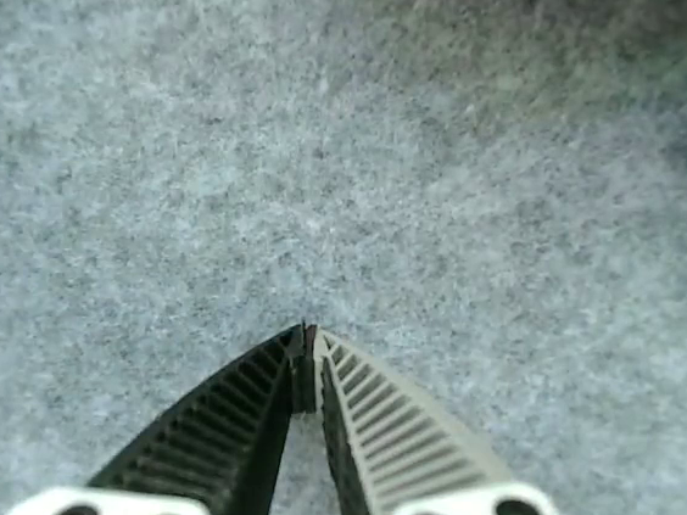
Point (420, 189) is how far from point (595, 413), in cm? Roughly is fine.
I'd say 6 cm.
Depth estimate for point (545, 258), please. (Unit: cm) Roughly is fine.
The depth is 11 cm.
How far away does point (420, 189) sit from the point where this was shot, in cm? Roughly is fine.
11 cm.
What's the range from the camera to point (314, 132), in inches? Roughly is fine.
I'd estimate 4 in.
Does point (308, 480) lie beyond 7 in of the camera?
Nope
